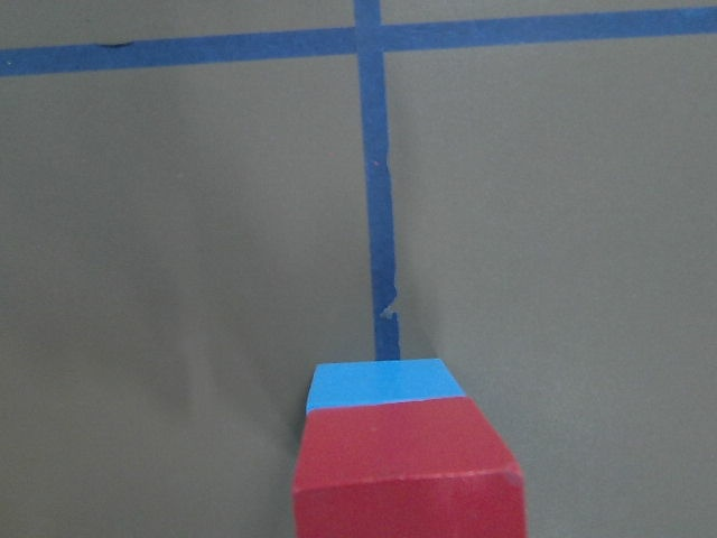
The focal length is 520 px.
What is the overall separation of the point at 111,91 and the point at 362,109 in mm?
96

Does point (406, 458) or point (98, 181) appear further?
point (98, 181)

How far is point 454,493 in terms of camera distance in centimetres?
11.4

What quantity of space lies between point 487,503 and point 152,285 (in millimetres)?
148

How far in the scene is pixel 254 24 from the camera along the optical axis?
19.6 cm

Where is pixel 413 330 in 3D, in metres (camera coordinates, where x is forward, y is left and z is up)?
(0.207, -0.022, -0.023)

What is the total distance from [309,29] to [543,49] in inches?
3.54

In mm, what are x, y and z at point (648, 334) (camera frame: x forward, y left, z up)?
(209, -117, -26)

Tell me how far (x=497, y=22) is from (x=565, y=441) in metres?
0.168

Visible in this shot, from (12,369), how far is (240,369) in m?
0.090

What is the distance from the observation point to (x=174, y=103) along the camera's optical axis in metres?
0.198

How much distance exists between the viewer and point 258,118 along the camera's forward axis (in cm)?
19.9

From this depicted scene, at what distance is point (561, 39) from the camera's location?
7.84 inches

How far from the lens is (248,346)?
20.6 centimetres

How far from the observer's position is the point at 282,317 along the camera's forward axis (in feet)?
0.675

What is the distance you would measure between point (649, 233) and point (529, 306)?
55 mm

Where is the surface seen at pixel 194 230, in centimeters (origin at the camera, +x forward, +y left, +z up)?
(20.2, 6.4, 1.6)

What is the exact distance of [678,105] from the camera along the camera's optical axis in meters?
0.202

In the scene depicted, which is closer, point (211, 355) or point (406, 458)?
point (406, 458)

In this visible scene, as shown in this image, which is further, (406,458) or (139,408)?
(139,408)

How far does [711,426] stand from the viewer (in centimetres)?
21.3
